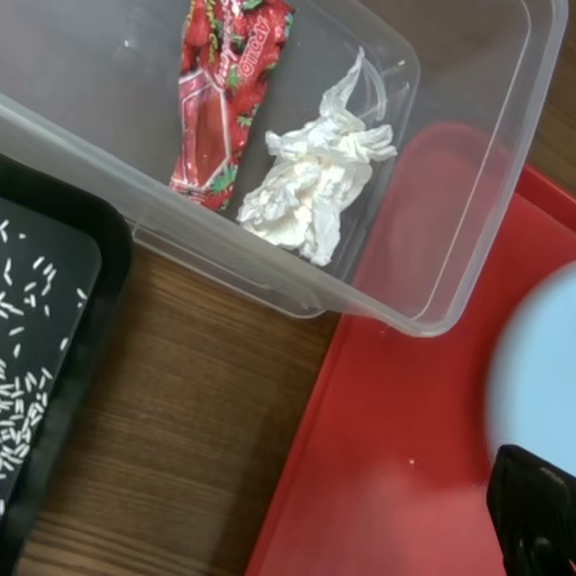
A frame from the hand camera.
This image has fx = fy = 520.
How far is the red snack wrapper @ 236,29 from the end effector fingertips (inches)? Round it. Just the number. 10
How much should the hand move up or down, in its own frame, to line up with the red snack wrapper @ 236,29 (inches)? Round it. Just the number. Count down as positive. -3
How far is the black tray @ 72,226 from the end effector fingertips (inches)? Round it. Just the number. 7
